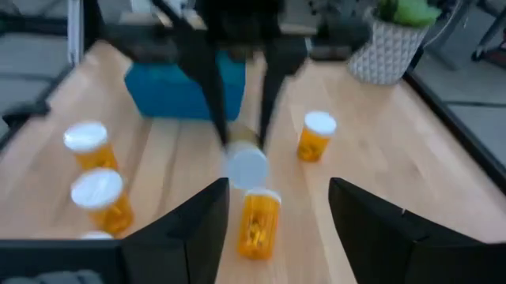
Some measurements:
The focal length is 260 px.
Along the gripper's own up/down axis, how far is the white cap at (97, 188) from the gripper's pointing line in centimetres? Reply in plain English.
It's 7.3 cm down.
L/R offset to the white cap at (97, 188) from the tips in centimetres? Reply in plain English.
Around 16.4 cm left.
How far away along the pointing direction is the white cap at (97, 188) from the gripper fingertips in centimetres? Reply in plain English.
That'd be 12.2 cm.
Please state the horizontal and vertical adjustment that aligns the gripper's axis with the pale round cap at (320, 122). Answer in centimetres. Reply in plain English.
Move the gripper 8.0 cm right and 4.1 cm down.
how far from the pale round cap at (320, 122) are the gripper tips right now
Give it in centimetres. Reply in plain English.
26.0 cm, roughly.
